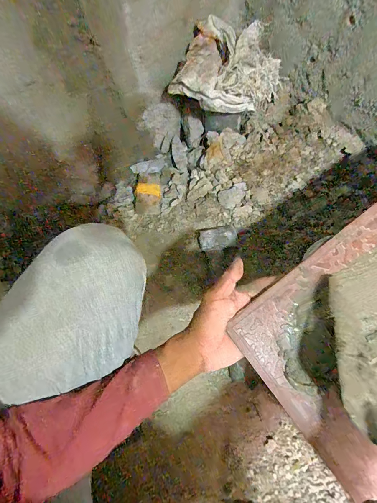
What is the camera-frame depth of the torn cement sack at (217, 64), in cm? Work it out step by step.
Edges: (167, 85), (278, 84)
Physical span across the view ≈ 21.6 cm
Apparent span = sqrt((278 - 167)^2 + (85 - 84)^2) = 111 px
Focal length ≈ 280 px
Distance from the camera = focal length * physical span / apparent span = 280 * 21.6 / 111 = 54.5 cm
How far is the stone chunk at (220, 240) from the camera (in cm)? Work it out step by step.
Edges: (198, 242), (237, 235)
Physical span across the view ≈ 8.7 cm
Apparent span = sqrt((237 - 198)^2 + (242 - 235)^2) = 40 px
Distance from the camera = focal length * physical span / apparent span = 280 * 8.7 / 40 = 60.9 cm
